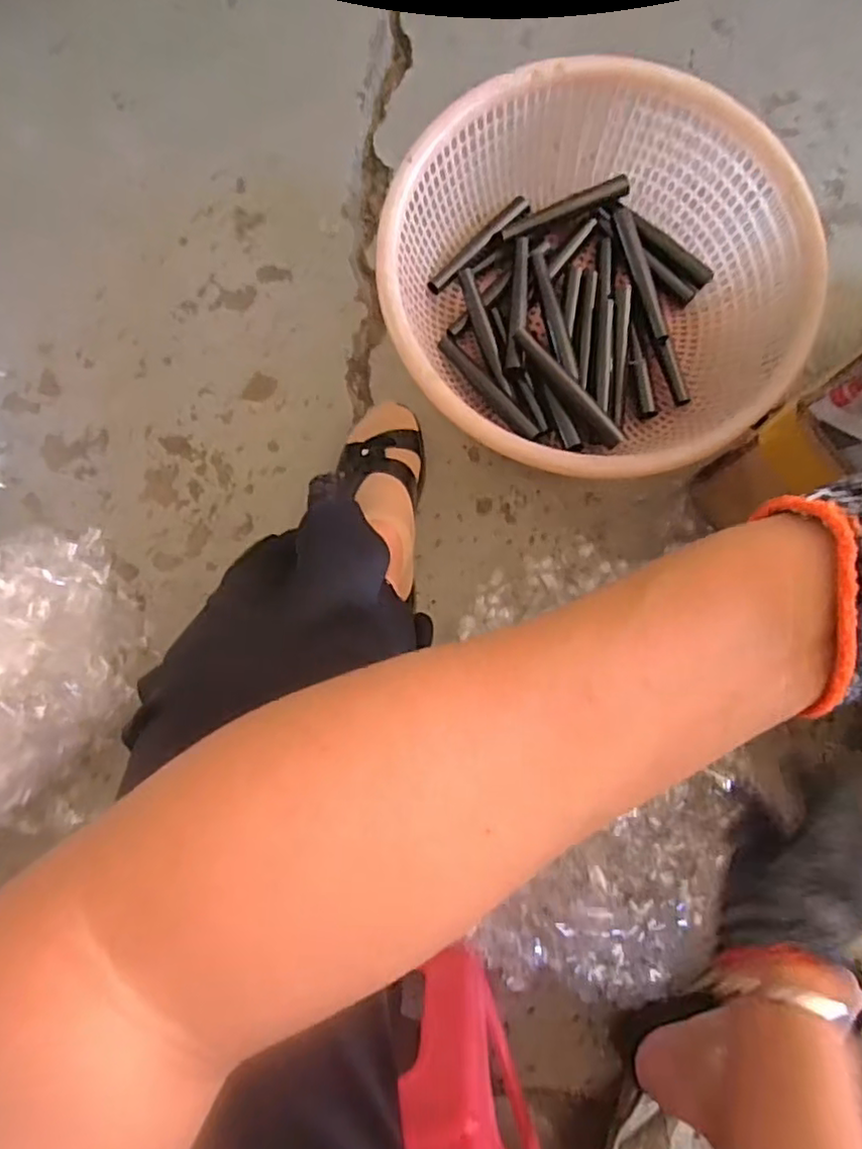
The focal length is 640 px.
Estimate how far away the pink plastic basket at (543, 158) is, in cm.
64.9
